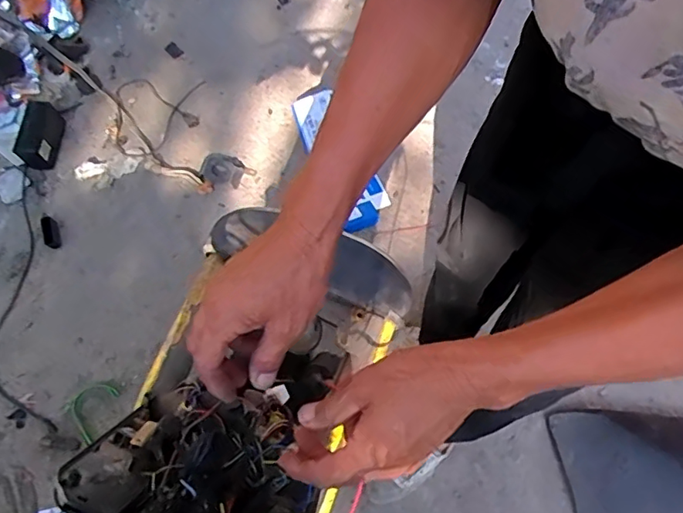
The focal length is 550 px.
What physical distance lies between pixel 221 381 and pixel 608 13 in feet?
1.130

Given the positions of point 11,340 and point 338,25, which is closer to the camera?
point 11,340

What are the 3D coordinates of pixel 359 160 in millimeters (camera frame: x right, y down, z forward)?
(13, -68, 389)

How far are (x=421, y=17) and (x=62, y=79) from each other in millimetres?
1259

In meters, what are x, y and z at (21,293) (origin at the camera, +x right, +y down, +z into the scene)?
(-0.694, 0.081, 1.187)

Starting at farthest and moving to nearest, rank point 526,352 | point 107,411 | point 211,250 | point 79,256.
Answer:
point 79,256
point 107,411
point 211,250
point 526,352

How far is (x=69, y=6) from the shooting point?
143.3cm

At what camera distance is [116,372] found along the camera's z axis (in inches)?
46.02

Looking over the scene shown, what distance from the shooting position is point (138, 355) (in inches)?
46.75

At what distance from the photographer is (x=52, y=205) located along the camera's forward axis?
125.8cm

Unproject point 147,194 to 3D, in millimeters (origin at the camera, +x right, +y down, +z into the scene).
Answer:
(-467, -149, 1315)

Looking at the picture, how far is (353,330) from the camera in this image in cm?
69.4

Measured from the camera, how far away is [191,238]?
128.3 cm

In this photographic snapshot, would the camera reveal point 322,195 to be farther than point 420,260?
No

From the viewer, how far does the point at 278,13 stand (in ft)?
5.151

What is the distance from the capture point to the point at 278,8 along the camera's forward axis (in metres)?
1.580

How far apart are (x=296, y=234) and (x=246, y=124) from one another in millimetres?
1100

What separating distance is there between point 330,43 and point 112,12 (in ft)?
1.948

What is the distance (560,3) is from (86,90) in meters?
1.328

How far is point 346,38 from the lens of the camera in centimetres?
156.9

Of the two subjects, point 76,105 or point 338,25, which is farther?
point 338,25

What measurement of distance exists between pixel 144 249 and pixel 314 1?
0.891 m

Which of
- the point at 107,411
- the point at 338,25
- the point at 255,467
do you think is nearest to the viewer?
the point at 255,467
